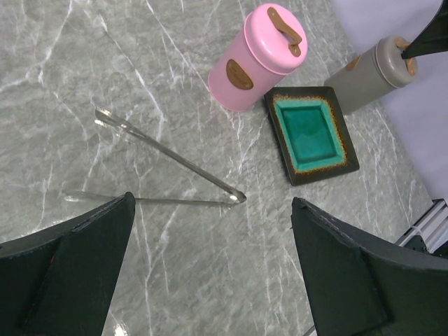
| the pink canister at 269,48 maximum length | 19 centimeters. |
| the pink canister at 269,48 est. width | 9 centimeters. |
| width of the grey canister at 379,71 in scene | 10 centimeters. |
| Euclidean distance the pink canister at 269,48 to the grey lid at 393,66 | 30 centimeters. |
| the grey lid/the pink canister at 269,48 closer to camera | The pink canister. |
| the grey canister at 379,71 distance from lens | 55 centimeters. |
